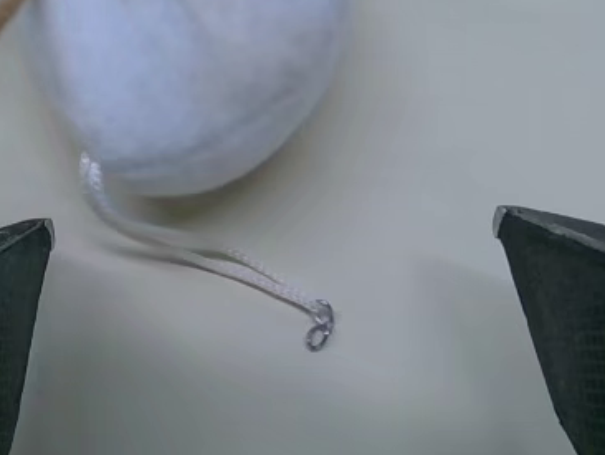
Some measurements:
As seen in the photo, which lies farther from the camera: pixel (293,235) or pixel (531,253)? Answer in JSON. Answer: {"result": "pixel (293,235)"}
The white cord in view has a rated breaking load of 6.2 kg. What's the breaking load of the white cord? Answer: The white cord's rated breaking load is 6.2 kg.
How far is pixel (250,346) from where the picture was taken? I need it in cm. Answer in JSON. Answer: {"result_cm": 11.5}
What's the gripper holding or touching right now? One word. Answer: Nothing
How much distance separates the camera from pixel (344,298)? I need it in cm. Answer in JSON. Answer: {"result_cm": 12.2}
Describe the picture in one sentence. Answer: A rounded white fuzzy object with a looped cord and small metal links lies on a pale surface, with dark gripper fingers open on either side.
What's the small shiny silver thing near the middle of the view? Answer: Metal chain links
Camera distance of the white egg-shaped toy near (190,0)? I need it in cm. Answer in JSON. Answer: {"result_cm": 10.3}
